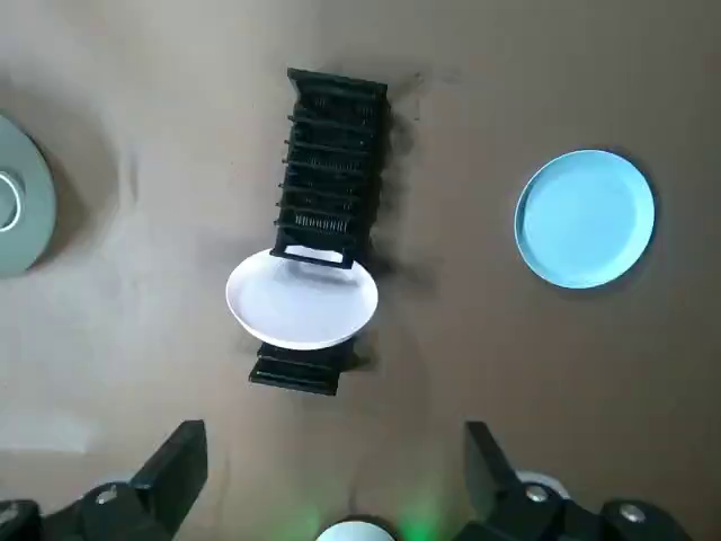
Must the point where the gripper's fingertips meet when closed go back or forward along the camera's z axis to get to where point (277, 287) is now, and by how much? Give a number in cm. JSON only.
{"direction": "forward", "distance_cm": 41.4}

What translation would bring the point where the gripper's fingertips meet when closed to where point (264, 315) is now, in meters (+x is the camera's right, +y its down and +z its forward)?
(-0.108, -0.004, 0.363)

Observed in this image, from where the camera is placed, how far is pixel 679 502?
2.212 ft

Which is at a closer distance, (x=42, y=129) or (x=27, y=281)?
(x=42, y=129)

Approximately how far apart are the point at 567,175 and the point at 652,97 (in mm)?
145

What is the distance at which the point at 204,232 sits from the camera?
626 millimetres

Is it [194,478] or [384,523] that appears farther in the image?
[384,523]

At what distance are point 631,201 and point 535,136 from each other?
15.8 cm

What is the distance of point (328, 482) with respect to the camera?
69.3cm

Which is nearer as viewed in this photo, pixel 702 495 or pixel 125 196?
pixel 125 196

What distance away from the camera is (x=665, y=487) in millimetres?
671

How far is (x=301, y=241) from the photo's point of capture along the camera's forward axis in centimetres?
58.2

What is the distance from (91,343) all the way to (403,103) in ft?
1.92

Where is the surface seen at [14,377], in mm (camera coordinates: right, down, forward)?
(-547, 164, 680)

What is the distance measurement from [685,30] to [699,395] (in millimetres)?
504

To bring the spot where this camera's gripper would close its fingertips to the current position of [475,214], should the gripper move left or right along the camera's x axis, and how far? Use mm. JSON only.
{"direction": "right", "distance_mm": 167}

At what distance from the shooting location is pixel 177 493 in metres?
0.12

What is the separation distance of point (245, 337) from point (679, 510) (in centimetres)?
72.5

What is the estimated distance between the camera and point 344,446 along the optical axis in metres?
0.68

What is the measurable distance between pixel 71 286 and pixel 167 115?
11.64 inches

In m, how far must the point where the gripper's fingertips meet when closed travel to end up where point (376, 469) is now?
0.59

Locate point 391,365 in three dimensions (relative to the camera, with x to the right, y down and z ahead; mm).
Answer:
(44, 139, 652)

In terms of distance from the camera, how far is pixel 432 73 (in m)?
0.57

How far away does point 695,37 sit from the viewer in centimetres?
55.3

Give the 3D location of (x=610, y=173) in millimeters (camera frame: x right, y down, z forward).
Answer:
(332, -133, 580)

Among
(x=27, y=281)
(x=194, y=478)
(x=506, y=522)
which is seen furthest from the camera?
(x=27, y=281)

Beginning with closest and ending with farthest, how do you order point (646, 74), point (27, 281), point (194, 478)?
point (194, 478) < point (646, 74) < point (27, 281)
